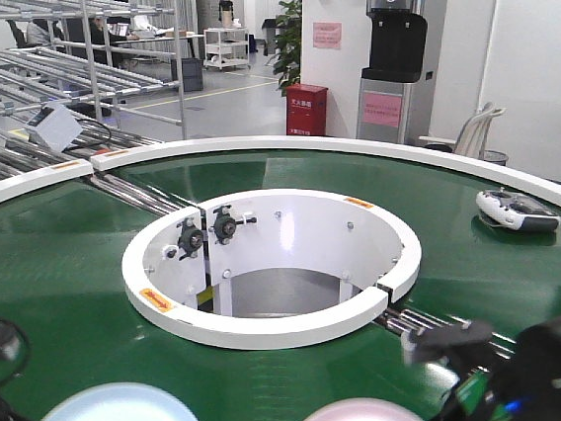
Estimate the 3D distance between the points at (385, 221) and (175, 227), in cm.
49.6
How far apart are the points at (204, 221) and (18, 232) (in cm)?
44.7
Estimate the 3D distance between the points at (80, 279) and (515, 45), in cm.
336.8
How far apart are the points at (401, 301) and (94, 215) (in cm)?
83.7
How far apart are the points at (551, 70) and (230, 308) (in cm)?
275.3
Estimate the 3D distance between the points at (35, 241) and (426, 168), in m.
1.21
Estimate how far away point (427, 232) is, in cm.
118.2
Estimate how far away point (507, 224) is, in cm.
116.2
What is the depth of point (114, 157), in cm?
159.7
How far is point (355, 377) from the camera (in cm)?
74.1
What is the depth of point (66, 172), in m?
1.49
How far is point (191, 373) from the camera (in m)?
0.75
